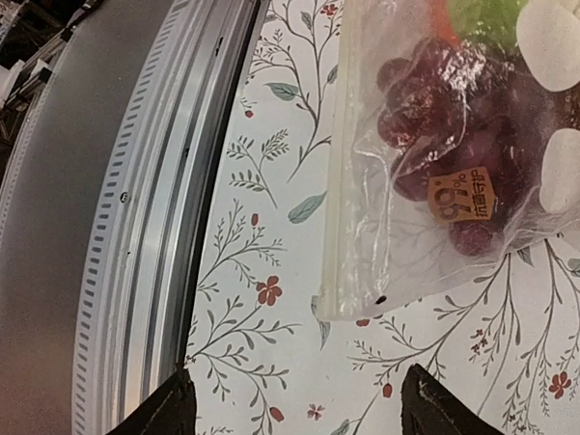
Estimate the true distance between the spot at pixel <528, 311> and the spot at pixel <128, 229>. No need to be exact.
Around 30 cm.
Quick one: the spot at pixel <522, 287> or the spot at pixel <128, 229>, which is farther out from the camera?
The spot at pixel <128, 229>.
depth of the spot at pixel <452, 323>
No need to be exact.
Around 16 cm.
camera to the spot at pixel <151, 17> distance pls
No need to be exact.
Around 38 cm.
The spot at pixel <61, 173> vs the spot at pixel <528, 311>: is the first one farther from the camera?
Yes.
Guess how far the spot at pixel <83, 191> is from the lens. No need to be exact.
Around 32 cm.
